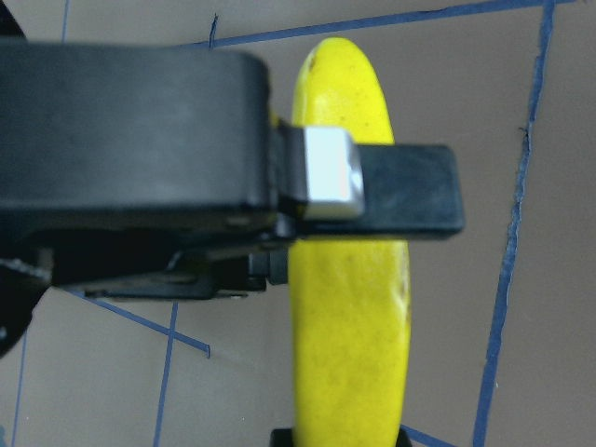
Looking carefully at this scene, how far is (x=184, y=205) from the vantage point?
0.06m

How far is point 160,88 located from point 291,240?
37 mm

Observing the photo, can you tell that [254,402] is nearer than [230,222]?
No

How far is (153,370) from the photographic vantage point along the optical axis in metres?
0.61

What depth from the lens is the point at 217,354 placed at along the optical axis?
1.781ft

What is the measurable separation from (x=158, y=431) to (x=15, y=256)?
0.61 meters

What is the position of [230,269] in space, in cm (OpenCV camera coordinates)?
(-2.4, 1.7, 15.0)

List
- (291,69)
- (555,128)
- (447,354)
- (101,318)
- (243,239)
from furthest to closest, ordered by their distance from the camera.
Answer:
(101,318) > (291,69) > (447,354) > (555,128) > (243,239)

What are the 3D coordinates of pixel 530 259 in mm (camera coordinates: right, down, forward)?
(191, 31, 355)

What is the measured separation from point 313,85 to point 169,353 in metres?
0.55

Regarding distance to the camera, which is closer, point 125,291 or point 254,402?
point 125,291

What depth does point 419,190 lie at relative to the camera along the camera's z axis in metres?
0.09

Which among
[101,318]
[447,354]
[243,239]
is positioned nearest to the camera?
[243,239]

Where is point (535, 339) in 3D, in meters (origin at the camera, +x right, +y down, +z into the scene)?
(0.192, 0.096, 0.350)

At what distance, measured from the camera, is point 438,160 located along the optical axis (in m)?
0.09

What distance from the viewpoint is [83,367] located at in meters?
0.70

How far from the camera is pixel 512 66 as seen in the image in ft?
1.21

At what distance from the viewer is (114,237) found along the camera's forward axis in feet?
0.28

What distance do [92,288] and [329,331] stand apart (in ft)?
0.20

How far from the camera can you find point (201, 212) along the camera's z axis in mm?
64

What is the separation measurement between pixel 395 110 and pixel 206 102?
0.39 m

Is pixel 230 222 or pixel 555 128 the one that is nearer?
pixel 230 222
